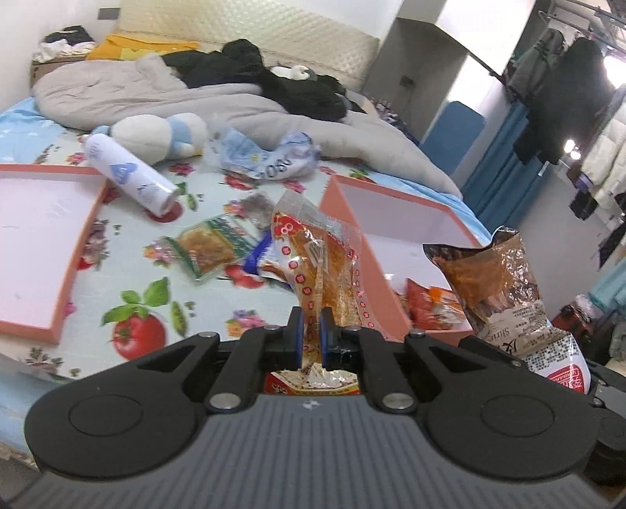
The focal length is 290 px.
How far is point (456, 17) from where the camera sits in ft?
4.122

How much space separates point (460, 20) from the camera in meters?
1.278

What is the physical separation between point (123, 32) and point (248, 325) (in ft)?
6.707

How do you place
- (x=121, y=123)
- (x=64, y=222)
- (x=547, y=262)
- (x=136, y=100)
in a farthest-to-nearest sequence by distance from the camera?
(x=547, y=262)
(x=136, y=100)
(x=121, y=123)
(x=64, y=222)

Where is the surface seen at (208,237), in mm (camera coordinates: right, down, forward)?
(-164, -15, 445)

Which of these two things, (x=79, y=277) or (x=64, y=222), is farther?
(x=64, y=222)

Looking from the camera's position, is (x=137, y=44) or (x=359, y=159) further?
(x=137, y=44)

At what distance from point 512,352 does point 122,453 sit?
0.205 m

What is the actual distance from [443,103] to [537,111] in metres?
0.842

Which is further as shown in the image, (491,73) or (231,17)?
(491,73)

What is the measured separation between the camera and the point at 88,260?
32.6 centimetres

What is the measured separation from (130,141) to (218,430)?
54.2 centimetres

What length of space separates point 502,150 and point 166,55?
251.1 centimetres

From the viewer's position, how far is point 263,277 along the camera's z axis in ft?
1.426

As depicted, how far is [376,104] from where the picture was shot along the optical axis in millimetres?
2073

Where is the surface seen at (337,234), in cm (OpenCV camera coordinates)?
(1.6, -0.8, 18.8)

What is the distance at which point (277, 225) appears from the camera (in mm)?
168

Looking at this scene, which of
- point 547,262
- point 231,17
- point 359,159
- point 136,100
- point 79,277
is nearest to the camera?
point 79,277

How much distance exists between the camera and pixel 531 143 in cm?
116.9

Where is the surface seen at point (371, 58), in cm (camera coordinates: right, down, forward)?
(43.4, -138.9, 181.3)

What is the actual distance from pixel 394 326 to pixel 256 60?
3.615 ft

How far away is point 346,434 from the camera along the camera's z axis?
0.164 ft

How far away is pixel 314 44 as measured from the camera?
65.33 inches
